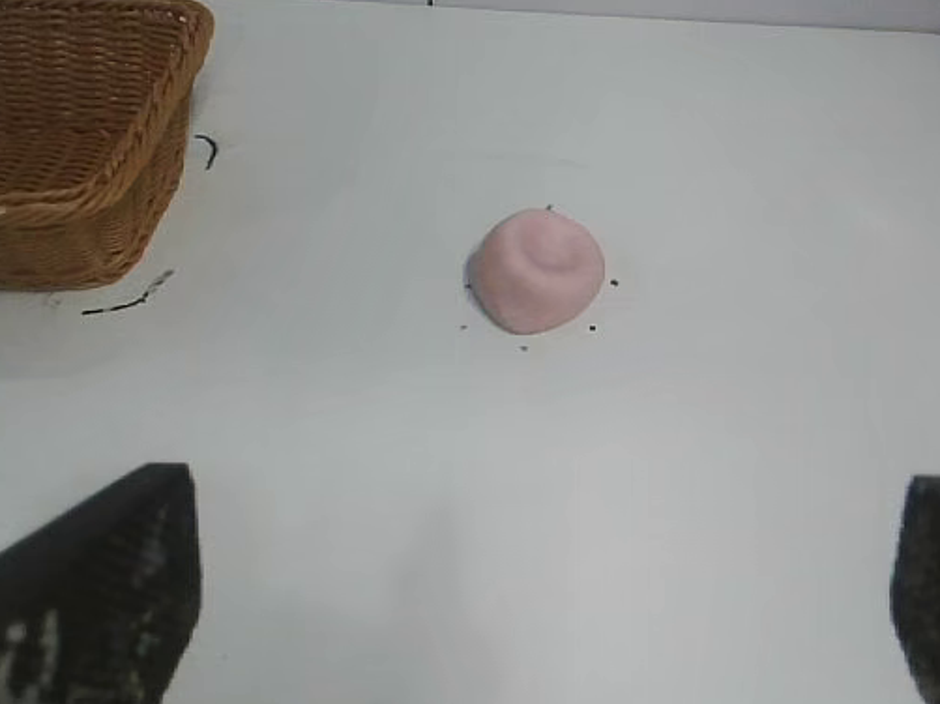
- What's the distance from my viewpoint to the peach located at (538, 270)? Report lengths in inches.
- around 18.2 inches
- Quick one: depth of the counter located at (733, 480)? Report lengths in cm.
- around 41.6 centimeters
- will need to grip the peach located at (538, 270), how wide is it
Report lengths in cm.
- around 6.6 centimeters
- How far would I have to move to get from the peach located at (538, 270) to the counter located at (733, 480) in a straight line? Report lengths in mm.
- around 133 millimeters
